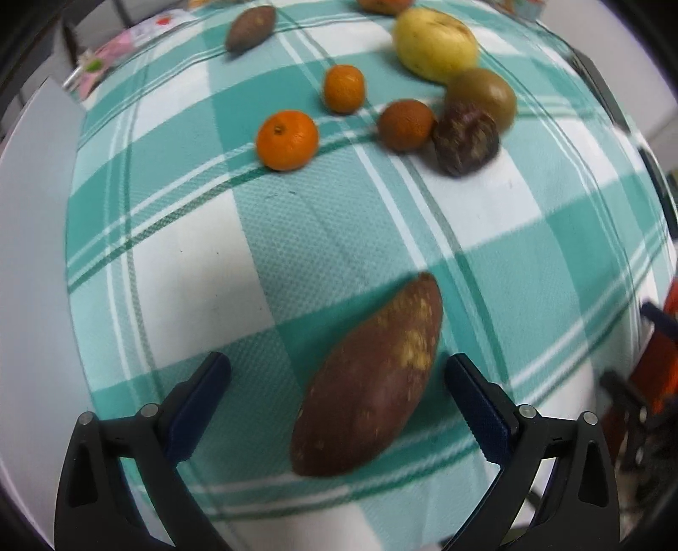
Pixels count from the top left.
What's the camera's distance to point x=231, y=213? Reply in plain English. From the lens, point x=231, y=213 is about 0.125 metres away.
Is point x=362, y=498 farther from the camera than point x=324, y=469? Yes
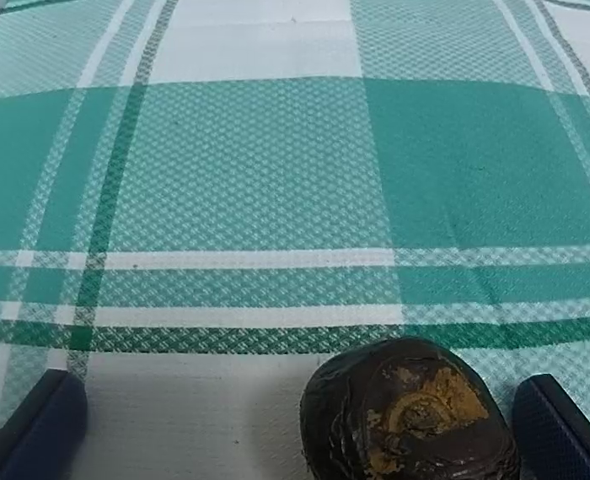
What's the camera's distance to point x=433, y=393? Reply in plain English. From the lens, point x=433, y=393 is about 0.091 metres away.
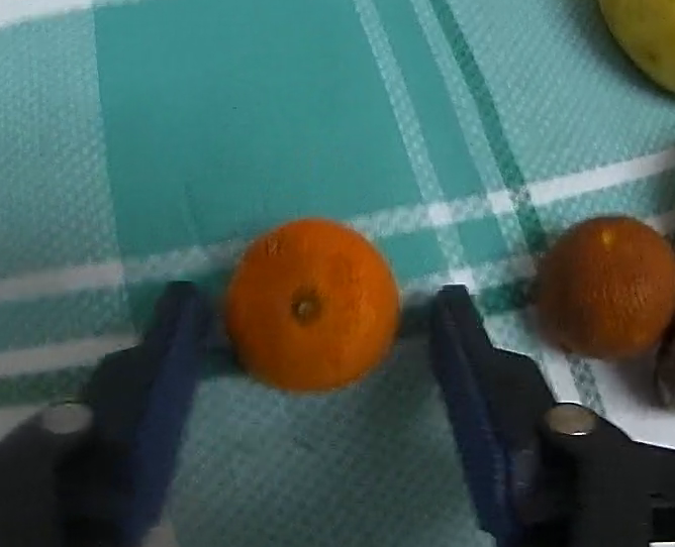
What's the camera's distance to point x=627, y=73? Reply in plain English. From the lens, point x=627, y=73 is about 0.160 metres away.
